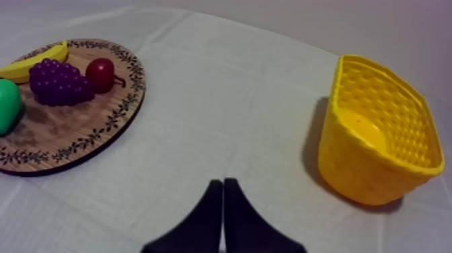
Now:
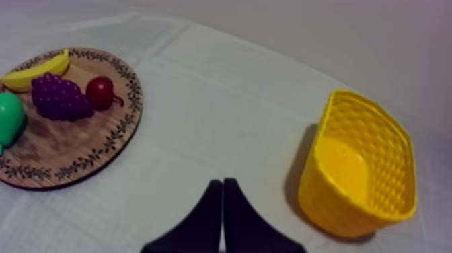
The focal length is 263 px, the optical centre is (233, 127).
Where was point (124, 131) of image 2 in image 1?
[126, 109]
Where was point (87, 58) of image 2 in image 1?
[86, 48]
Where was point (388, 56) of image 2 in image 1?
[390, 29]
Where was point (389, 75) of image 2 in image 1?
[393, 49]
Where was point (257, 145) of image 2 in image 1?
[268, 117]
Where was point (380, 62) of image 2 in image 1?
[382, 36]
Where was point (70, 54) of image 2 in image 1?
[68, 45]
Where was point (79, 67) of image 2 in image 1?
[78, 56]
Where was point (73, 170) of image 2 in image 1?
[72, 151]
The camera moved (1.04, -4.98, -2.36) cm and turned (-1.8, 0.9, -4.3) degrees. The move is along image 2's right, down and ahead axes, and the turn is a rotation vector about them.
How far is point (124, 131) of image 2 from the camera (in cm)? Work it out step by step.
In image 1: (126, 109)
Lens distortion: too large to triangulate
Depth by eye ~ 35.1 cm
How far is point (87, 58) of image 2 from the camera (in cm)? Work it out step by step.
In image 1: (86, 48)
Lens distortion: too large to triangulate
Depth by eye ~ 42.9 cm
